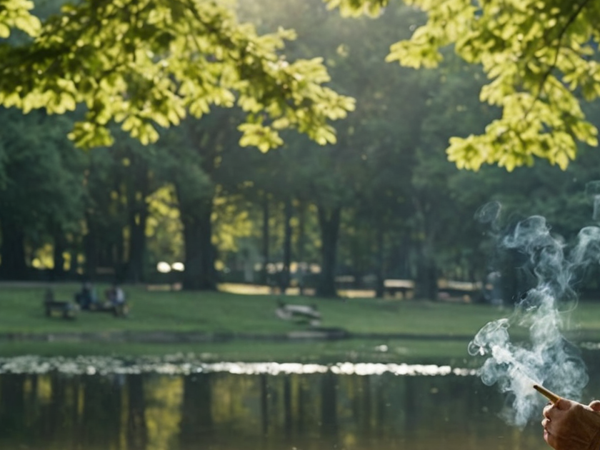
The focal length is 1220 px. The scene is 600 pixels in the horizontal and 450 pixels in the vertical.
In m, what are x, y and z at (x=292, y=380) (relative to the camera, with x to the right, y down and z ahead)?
(-0.13, 2.69, 21.21)

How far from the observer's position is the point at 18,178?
39179mm

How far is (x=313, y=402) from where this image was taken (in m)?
17.6

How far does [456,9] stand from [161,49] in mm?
2769

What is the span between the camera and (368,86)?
4975 cm

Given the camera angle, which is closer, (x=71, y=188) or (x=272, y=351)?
(x=272, y=351)

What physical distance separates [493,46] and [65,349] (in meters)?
18.1

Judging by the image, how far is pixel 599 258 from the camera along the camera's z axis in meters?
4.34

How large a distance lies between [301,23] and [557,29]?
3703 cm

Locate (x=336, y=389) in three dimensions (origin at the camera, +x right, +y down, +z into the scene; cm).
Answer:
(58, 262, 1945)

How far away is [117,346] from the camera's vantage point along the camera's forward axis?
29154 millimetres

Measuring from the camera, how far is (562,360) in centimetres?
458

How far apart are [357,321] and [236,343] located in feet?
30.2

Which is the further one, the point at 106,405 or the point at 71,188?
the point at 71,188

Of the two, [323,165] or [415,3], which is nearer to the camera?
[415,3]

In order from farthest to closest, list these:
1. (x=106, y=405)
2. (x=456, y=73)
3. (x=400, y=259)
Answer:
(x=400, y=259) > (x=456, y=73) > (x=106, y=405)

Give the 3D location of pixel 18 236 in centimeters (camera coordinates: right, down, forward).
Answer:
(-1230, 54, 5545)

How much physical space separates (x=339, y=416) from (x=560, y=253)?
11611 millimetres

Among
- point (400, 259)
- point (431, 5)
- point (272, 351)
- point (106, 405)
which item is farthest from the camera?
point (400, 259)

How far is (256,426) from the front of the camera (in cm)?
1501

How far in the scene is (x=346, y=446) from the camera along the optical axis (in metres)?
13.2

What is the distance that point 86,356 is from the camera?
26.2 metres

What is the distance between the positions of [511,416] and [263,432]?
11.0 ft
